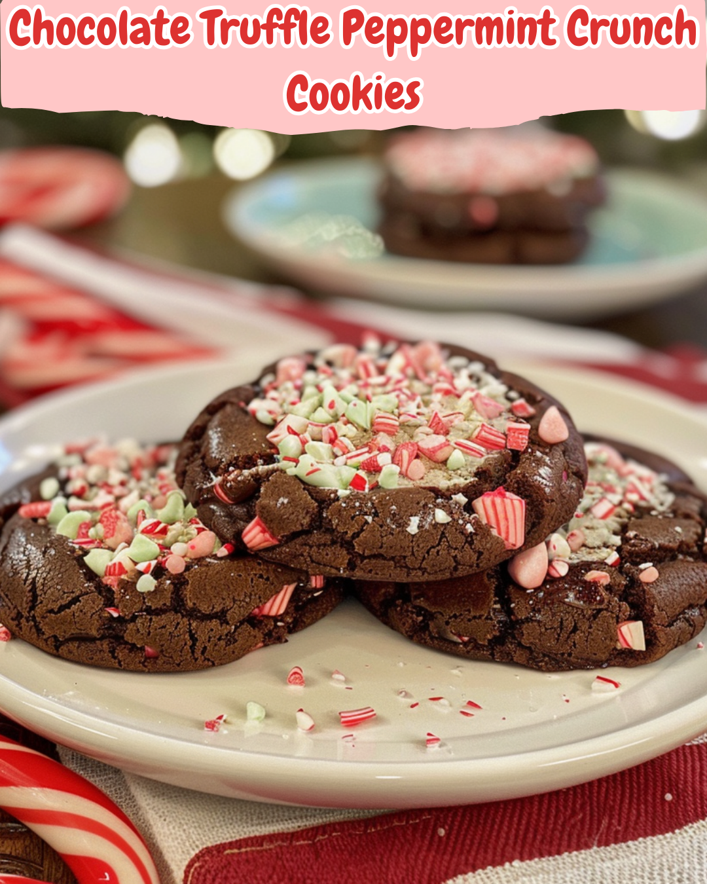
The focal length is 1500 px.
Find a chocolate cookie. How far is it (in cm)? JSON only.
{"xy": [381, 461], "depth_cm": 29.2}
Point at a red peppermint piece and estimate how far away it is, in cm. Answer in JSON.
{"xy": [503, 515], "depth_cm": 28.6}
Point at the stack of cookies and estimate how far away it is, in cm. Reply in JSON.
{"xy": [489, 196], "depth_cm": 51.9}
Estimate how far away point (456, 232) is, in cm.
52.7
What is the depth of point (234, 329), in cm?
44.6
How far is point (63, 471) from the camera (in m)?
0.326
